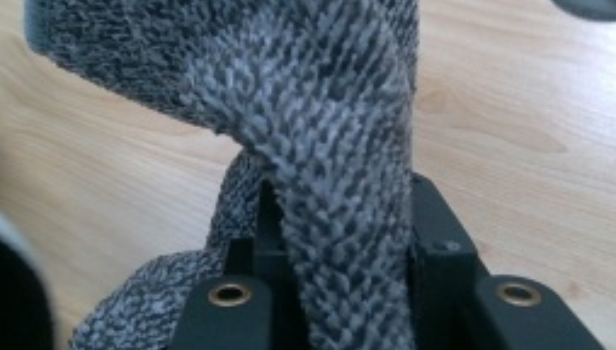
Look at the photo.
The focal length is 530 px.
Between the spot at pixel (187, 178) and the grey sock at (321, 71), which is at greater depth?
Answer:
the spot at pixel (187, 178)
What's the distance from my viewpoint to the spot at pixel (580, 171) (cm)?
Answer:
21.2 centimetres
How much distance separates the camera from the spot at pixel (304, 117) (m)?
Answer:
0.076 metres
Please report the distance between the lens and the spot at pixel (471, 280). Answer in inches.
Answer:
3.0 inches
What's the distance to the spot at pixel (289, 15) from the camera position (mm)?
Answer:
77 millimetres
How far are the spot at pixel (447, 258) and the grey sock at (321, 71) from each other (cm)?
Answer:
3.2 centimetres
